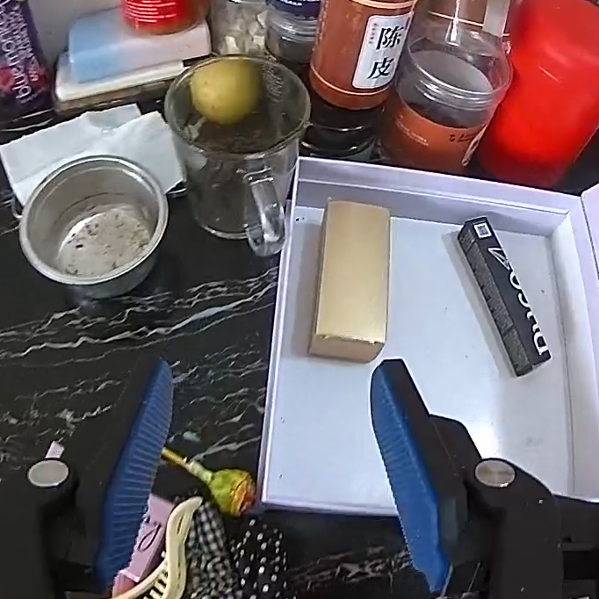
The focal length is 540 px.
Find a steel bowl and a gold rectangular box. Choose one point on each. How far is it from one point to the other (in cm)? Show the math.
Steel bowl: pixel (97, 224), depth ≈ 39.1 cm
Gold rectangular box: pixel (350, 278), depth ≈ 33.6 cm
Offset in the image plane ≈ 18.3 cm
Depth offset = 39.1 - 33.6 = 5.5 cm
Distance = √(offset in the image plane² + depth offset²) = √(18.3² + 5.5²) = 19.1 cm
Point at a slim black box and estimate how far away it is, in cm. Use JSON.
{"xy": [503, 295], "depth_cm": 34.7}
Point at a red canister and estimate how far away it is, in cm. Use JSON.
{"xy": [552, 88], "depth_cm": 33.4}
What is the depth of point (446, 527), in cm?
6.8
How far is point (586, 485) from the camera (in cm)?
28.5
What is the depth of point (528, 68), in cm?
34.2
